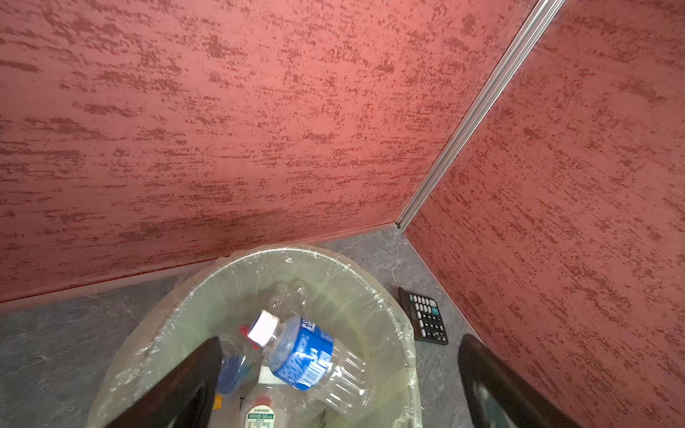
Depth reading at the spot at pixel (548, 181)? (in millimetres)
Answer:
557
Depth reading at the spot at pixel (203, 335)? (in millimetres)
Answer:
291
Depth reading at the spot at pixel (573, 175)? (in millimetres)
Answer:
522
